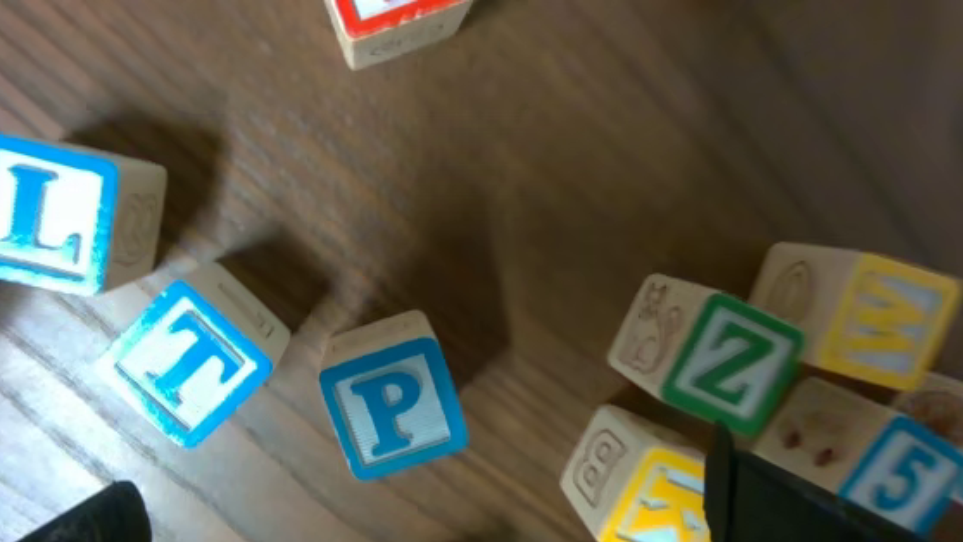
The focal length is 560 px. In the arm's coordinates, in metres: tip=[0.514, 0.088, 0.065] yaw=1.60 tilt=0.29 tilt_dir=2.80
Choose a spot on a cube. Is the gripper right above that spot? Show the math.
Cube: at (389, 390)
Going straight down, the gripper lands at: (395, 429)
Gap right in the image ≈ -0.001 m
Gap up in the image ≈ 0.010 m
Image right, in the arm's axes = (cos(yaw), sin(yaw)) = (cos(1.60), sin(1.60)) = (-0.029, 1.000)
Image up, in the arm's axes = (-sin(yaw), cos(yaw)) = (-1.000, -0.029)
Move = gap right · image right + gap up · image up = -0.001 · (-0.029, 1.000) + 0.010 · (-1.000, -0.029) = (-0.010, -0.001) m
Target = tip + move = (0.514, 0.088) + (-0.010, -0.001) = (0.504, 0.087) m
Distance to move = √((-0.010)² + (-0.001)²) = 0.010 m
Lined up (within 0.02 m)? 0.010 < 0.02, so yes
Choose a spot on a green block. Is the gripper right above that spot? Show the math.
Green block: at (730, 377)
Going straight down, the gripper lands at: (395, 429)
Gap right in the image ≈ 0.083 m
Gap up in the image ≈ 0.012 m
Image right, in the arm's axes = (cos(yaw), sin(yaw)) = (cos(1.60), sin(1.60)) = (-0.029, 1.000)
Image up, in the arm's axes = (-sin(yaw), cos(yaw)) = (-1.000, -0.029)
Move = gap right · image right + gap up · image up = 0.083 · (-0.029, 1.000) + 0.012 · (-1.000, -0.029) = (-0.014, 0.083) m
Target = tip + move = (0.514, 0.088) + (-0.014, 0.083) = (0.500, 0.171) m
Distance to move = √((-0.014)² + 0.083²) = 0.084 m
Lined up (within 0.02 m)? 0.084 ≥ 0.02, so no
